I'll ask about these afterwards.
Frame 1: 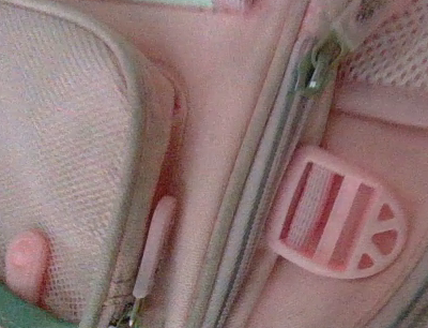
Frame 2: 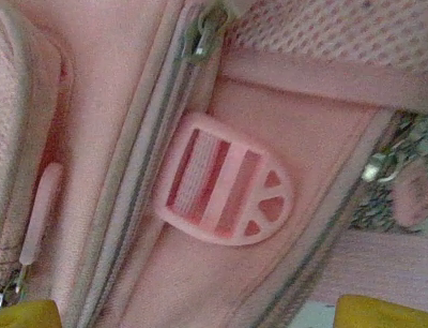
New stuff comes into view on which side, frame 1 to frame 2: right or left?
right

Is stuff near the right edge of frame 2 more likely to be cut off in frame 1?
yes

